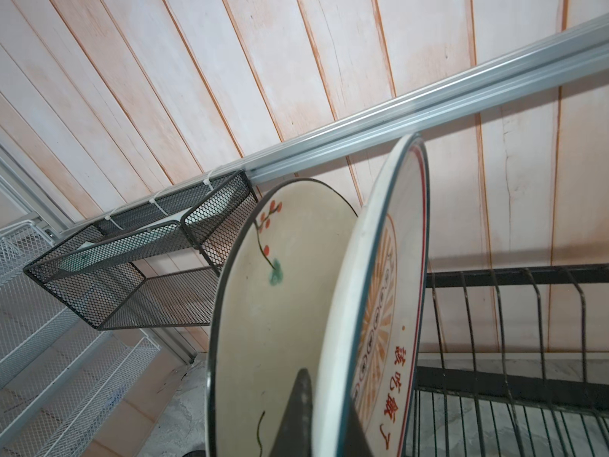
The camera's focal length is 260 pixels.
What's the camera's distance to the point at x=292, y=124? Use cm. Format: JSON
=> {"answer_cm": 32.1}
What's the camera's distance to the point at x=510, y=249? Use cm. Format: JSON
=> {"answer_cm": 31.2}
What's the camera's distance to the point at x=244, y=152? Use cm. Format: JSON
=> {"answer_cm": 35.9}
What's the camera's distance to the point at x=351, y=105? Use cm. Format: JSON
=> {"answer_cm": 28.9}
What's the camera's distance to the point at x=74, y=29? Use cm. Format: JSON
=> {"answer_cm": 34.0}
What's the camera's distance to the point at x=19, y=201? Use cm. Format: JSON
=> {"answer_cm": 49.0}
